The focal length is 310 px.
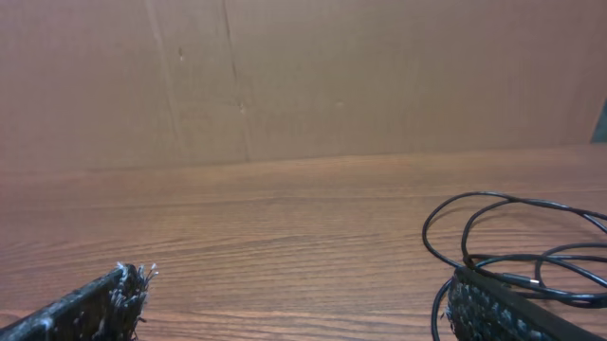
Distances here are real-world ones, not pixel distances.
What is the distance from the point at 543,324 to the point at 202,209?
482 millimetres

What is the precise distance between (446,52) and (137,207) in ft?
1.963

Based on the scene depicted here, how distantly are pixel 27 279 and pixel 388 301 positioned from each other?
43.8 cm

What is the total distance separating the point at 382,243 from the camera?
380 mm

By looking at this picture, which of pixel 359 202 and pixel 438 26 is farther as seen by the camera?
pixel 438 26

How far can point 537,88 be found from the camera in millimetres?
550

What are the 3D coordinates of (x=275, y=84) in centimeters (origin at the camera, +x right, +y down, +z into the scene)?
(-4.8, -16.1, 58.7)

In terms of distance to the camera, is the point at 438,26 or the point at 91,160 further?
the point at 91,160

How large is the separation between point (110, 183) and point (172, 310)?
41.3 centimetres

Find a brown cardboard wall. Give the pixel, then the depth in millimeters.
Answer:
(284, 77), 580 millimeters

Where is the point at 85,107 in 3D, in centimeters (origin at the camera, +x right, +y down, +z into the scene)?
(-45.0, -12.9, 63.8)

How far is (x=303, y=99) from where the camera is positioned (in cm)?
59.5

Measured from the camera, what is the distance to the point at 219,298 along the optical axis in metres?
0.327

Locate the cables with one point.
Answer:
(520, 258)

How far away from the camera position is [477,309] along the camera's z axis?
8.0 cm

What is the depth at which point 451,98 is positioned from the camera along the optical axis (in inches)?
22.44

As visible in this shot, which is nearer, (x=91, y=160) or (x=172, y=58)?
(x=172, y=58)

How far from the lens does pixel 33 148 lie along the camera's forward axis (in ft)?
2.265

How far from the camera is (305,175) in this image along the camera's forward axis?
0.569 meters
